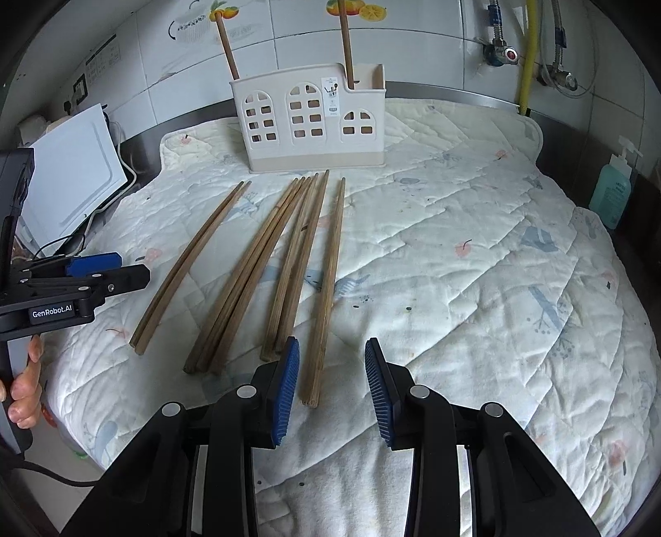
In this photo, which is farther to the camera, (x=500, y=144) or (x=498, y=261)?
(x=500, y=144)

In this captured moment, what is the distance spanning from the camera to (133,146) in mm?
447

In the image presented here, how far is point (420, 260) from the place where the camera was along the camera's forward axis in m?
0.18

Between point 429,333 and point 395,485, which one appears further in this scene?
point 429,333

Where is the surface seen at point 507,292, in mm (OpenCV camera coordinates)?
(126, 8, 148)

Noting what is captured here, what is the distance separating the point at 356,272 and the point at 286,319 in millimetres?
59

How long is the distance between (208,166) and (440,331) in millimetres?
452

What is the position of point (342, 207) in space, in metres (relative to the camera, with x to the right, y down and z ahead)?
(0.012, -0.070, 0.235)

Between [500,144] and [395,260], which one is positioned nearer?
[395,260]

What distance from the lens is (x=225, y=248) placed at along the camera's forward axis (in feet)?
0.69

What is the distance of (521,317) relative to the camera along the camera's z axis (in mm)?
132

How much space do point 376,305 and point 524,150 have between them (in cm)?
45.6

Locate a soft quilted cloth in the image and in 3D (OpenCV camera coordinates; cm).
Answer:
[475,256], at (11.5, -1.9, 17.7)

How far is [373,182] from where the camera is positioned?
0.27m

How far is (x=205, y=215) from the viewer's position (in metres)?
0.26

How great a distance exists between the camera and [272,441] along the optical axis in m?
0.07

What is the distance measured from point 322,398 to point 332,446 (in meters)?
0.03

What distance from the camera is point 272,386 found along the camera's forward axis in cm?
8.3
